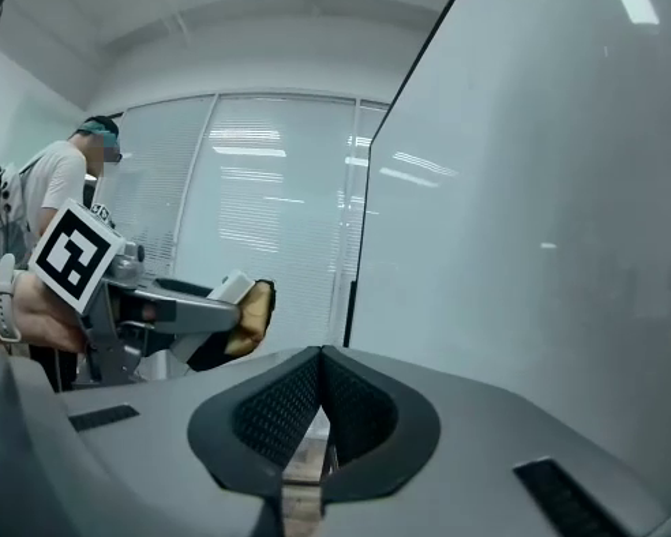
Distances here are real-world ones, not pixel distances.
The segment joining the spot at (x=228, y=301) and the spot at (x=225, y=359) has a length of 0.06 m.
In this image, the depth of the eraser at pixel (x=244, y=303) is roughly 0.20 m.
As the crow flies, the spot at (x=248, y=342) to the eraser at pixel (x=244, y=303) is 0.04 m.
The spot at (x=225, y=359) is at a depth of 0.19 m.
The Euclidean distance from the spot at (x=169, y=311) to the spot at (x=265, y=308) measures 0.09 m.
The camera sees the spot at (x=248, y=342) at a depth of 0.19 m.
A string stretched from the spot at (x=179, y=327) to the spot at (x=199, y=361) would measure 0.05 m.
